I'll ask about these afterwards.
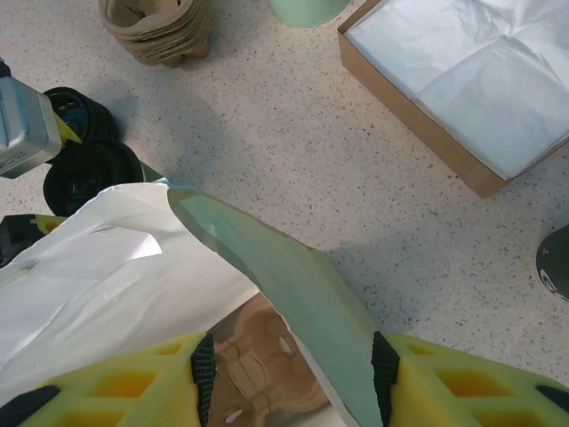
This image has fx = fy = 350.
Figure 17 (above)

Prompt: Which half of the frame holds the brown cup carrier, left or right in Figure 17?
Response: Left

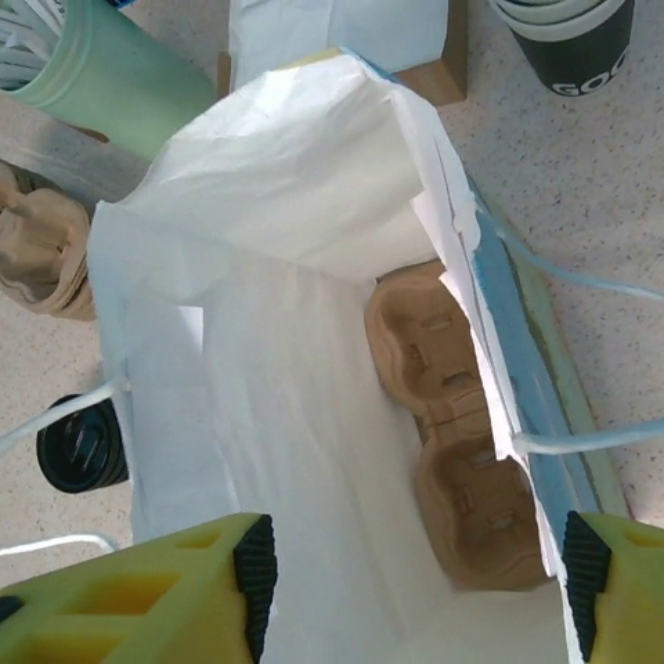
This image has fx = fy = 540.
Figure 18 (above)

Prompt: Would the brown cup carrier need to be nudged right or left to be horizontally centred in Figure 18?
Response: Left

